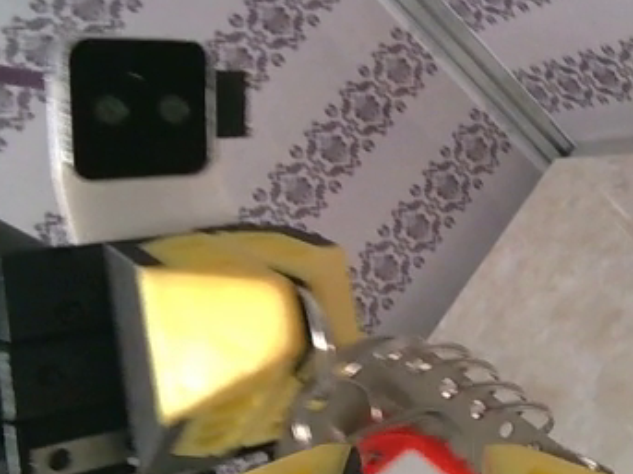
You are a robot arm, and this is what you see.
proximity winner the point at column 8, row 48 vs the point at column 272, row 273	The point at column 272, row 273
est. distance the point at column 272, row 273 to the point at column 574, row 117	0.718 metres
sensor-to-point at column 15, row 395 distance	0.196 metres
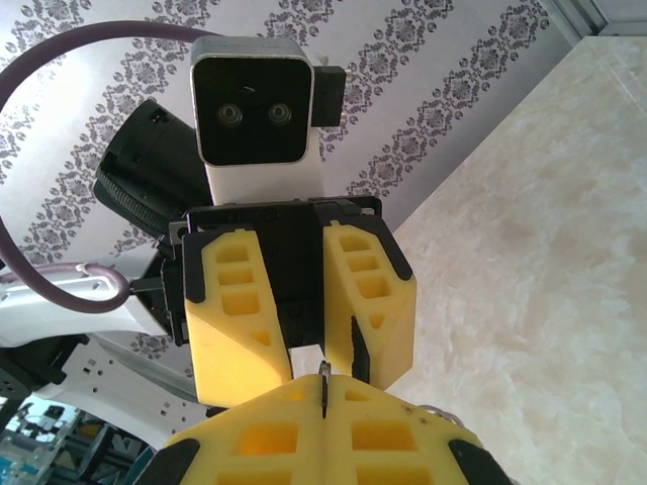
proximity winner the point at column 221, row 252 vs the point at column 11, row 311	The point at column 221, row 252
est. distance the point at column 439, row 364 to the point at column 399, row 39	0.480 metres
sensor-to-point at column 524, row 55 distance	0.629 metres
